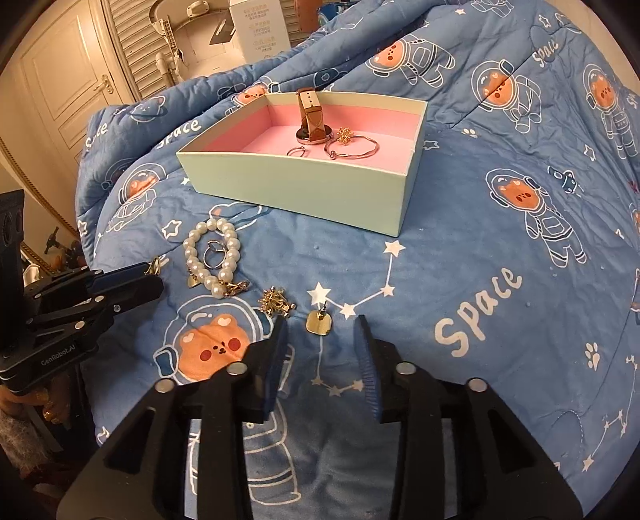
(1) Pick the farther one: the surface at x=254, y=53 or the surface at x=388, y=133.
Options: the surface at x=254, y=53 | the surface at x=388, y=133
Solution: the surface at x=254, y=53
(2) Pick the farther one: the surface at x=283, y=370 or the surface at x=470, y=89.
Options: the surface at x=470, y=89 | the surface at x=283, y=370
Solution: the surface at x=470, y=89
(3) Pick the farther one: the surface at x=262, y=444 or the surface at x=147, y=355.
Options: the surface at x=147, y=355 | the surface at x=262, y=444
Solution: the surface at x=147, y=355
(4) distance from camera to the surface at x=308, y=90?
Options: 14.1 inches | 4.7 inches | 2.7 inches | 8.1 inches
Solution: 8.1 inches
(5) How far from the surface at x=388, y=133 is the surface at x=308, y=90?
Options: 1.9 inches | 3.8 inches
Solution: 3.8 inches
